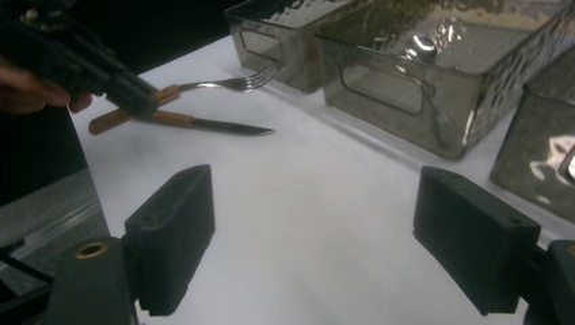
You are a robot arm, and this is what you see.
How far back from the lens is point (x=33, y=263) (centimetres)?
107.5 centimeters

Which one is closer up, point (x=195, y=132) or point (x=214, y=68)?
point (x=195, y=132)

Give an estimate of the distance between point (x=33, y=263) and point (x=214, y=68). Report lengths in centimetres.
115.6 centimeters

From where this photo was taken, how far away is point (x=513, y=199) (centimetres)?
19.9 centimeters

